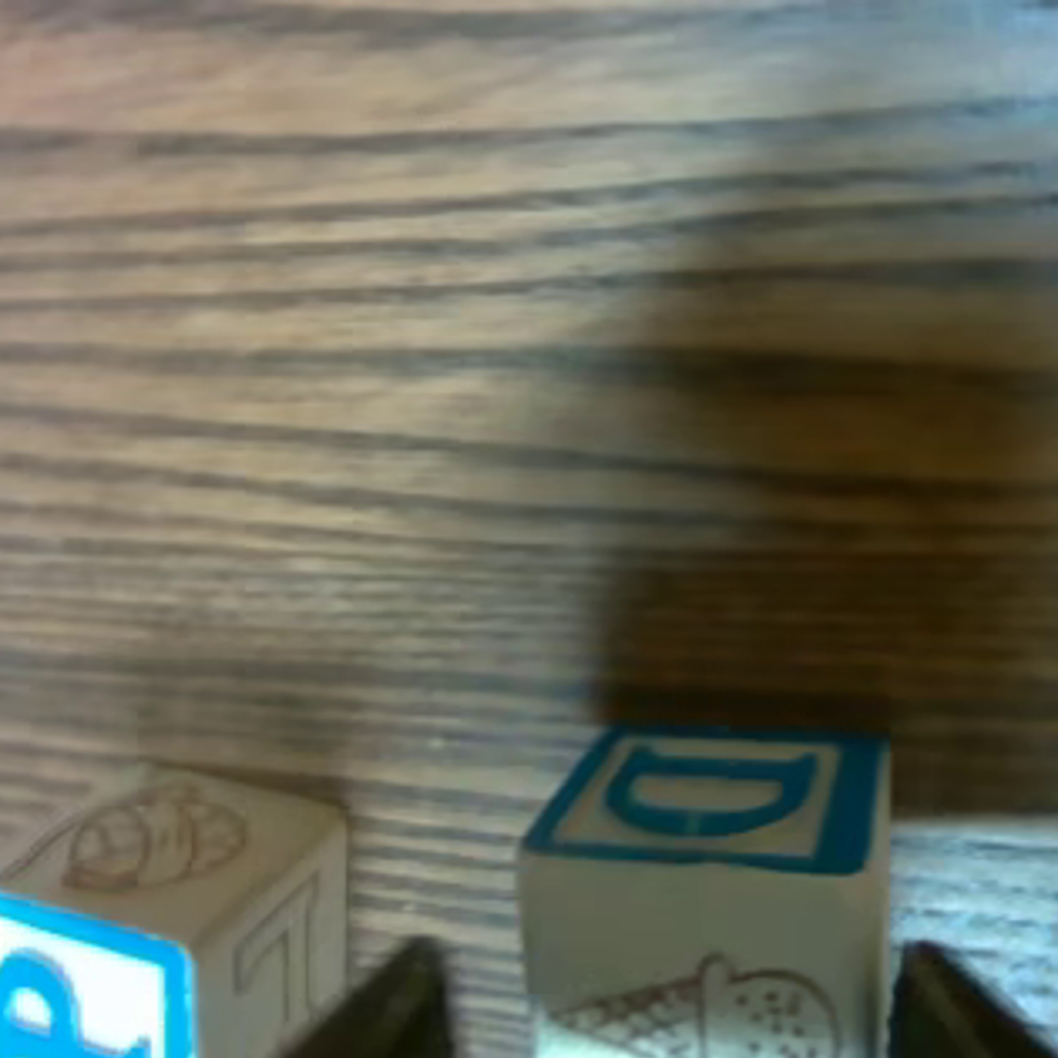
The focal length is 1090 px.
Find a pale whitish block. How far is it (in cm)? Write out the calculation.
Location: (710, 841)
Edge pixels: (525, 950), (884, 963)
Apparent size = √((884 − 525)² + (963 − 950)²) = 359 px
Real size ≈ 3.0 cm
Depth = focal length × real size / apparent size = 1090 × 3.0 / 359 = 9.1 cm
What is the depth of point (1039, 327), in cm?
9.8
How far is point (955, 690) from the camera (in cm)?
10.9
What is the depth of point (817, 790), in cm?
10.0
